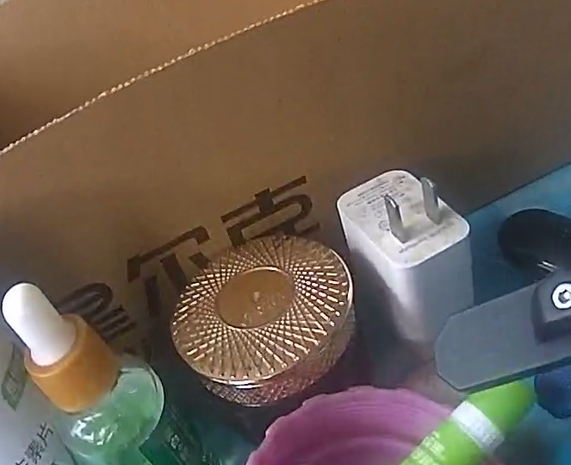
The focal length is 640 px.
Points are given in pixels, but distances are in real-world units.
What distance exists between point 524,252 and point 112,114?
0.495 ft

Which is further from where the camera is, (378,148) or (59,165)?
(378,148)

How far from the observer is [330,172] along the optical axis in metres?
0.218

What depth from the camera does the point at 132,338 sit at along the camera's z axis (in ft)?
0.722

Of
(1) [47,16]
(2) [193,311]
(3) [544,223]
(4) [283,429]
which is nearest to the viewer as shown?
(4) [283,429]

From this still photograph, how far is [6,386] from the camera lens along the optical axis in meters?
0.156

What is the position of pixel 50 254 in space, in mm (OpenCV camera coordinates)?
(-72, 5, 189)

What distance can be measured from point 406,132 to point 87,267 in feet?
0.382

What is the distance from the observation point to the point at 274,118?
0.647 feet

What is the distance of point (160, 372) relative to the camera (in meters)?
0.233

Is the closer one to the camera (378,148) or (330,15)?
(330,15)

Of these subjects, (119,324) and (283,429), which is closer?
(283,429)

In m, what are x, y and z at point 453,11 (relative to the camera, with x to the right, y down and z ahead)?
(0.053, -0.075, 0.200)

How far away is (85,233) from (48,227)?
1.2 cm

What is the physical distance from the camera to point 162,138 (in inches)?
7.28

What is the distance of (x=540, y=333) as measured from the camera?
4.68 inches

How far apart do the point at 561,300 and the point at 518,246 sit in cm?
11.7

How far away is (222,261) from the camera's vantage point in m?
0.211

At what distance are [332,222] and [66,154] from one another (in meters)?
0.099

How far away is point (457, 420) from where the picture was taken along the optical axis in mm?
149

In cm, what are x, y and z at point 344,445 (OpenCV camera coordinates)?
(1.6, 6.1, 17.7)

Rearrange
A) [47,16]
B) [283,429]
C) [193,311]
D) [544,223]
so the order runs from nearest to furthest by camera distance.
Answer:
1. [283,429]
2. [193,311]
3. [544,223]
4. [47,16]
